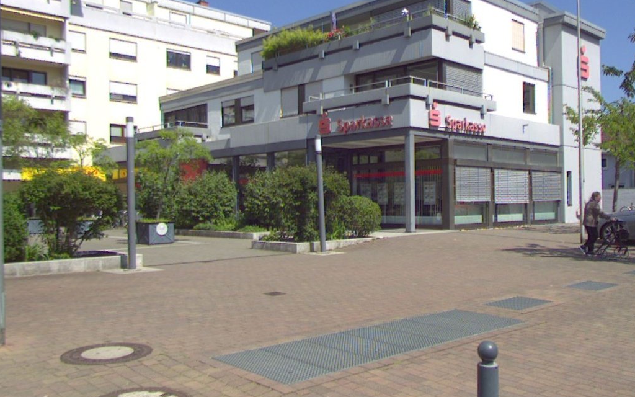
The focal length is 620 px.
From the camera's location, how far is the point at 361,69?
83.8 feet

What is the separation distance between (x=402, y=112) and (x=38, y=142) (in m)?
17.9

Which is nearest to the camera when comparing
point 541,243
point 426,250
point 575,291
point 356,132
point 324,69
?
point 575,291

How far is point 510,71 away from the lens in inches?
1029

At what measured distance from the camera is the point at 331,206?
58.8 feet

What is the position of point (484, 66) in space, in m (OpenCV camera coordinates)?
(6.68, -5.10, 24.55)

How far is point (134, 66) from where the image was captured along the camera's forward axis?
41.0 m

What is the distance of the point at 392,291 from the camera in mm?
9051

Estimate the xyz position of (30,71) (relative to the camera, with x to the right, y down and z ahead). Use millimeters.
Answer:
(-16961, -7229, 36657)

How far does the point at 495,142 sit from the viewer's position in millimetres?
24311

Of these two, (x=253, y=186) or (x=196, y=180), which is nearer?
(x=253, y=186)

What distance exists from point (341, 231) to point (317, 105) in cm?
700

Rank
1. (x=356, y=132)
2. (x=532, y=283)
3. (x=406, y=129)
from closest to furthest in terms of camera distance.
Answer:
(x=532, y=283) < (x=406, y=129) < (x=356, y=132)

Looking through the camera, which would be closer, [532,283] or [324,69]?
[532,283]

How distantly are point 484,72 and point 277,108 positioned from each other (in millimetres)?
9522

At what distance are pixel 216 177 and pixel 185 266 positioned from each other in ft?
45.9

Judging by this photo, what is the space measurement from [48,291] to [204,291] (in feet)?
7.92

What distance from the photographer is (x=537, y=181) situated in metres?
26.5

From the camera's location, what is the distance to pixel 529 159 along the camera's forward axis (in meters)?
26.2

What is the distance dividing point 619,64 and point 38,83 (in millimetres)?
36499

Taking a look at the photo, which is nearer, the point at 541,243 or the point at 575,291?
the point at 575,291

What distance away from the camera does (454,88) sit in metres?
23.3

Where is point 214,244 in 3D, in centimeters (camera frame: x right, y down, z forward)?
(-343, 145, 2055)
